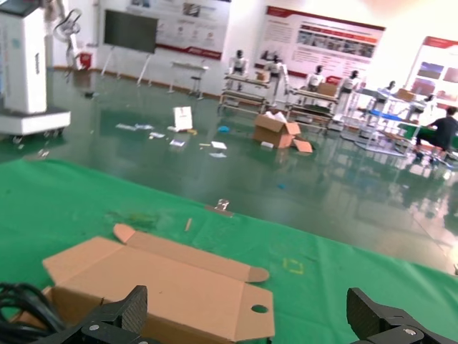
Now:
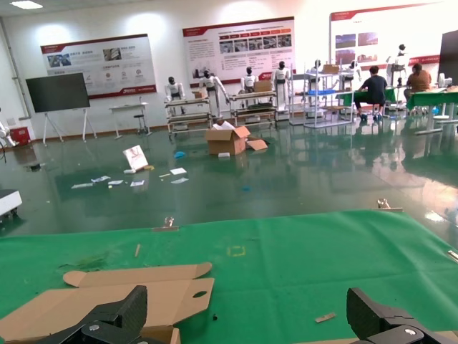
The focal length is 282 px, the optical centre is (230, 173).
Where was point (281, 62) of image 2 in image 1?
[355, 71]
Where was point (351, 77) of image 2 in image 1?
[421, 110]
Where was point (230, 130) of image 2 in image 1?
[281, 122]
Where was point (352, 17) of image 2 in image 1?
[448, 47]
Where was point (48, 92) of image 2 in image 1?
[120, 27]
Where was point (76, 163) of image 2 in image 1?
[125, 104]
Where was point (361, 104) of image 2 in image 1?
[421, 141]
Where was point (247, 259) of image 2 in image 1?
[305, 281]
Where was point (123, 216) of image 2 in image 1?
[155, 170]
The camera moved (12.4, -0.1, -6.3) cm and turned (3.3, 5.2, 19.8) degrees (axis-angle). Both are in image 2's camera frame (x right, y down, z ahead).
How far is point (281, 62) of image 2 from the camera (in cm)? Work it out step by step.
Match in image 1: (355, 71)
Lens distortion: small
Without the rotation = (355, 71) rotated by (-3.3, -5.2, -19.8) degrees = (287, 61)
Disparity in x = 287 - 281 = 6 px, too small to triangulate
Depth by eye ≈ 624.7 cm
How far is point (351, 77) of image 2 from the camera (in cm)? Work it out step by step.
Match in image 1: (421, 110)
Lens distortion: small
Without the rotation = (421, 110) rotated by (-3.3, -5.2, -19.8) degrees = (356, 77)
Disparity in x = 356 - 351 = 5 px, too small to triangulate
Depth by eye ≈ 609.9 cm
